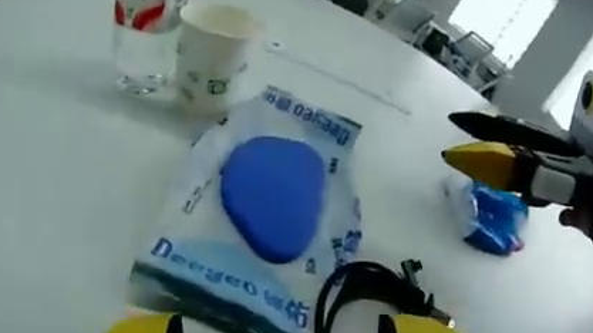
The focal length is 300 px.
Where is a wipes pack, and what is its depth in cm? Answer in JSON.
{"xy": [198, 261], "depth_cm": 15.5}
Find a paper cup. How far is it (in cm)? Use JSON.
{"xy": [219, 34], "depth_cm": 18.9}
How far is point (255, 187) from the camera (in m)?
0.21
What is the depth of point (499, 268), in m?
0.25
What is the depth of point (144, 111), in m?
0.22
